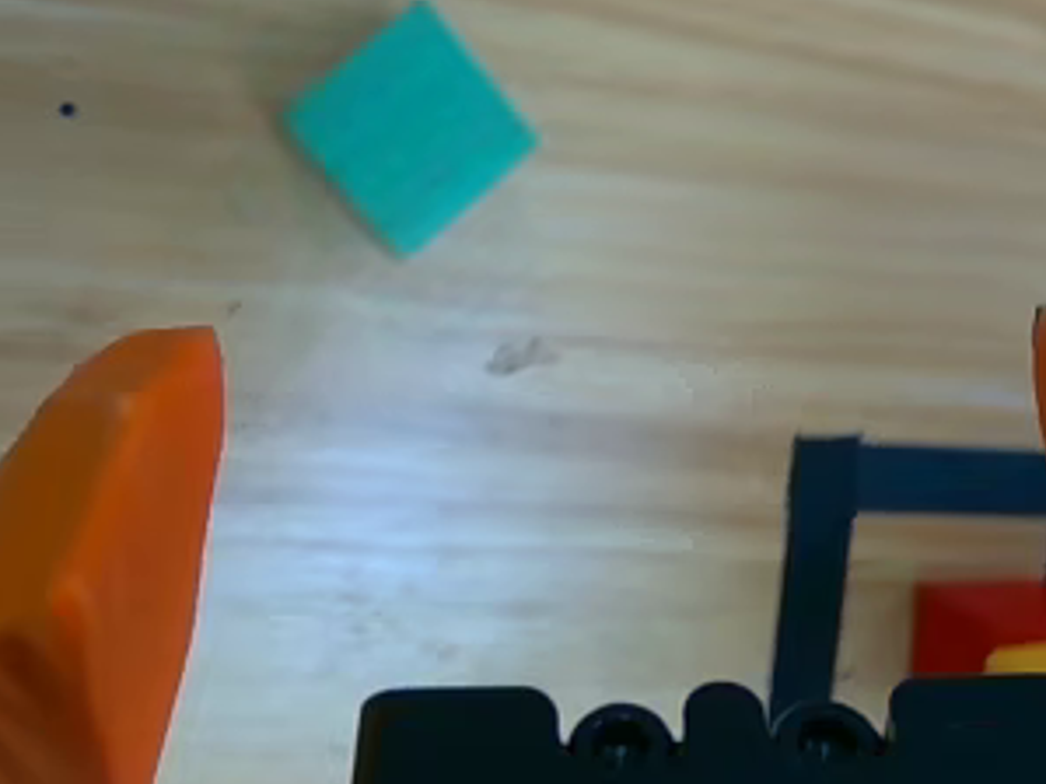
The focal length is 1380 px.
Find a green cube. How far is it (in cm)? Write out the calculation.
Location: (404, 124)
Edges: (349, 57), (472, 200)
Size in pixels = sqrt((472 - 349)^2 + (200 - 57)^2) = 189 px
True size ≈ 4.0 cm
Distance from the camera = focal length * true size / size in pixels = 1380 * 4.0 / 189 = 29.2 cm
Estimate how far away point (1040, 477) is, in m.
0.388
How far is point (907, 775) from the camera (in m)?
0.073
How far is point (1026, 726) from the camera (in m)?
0.076
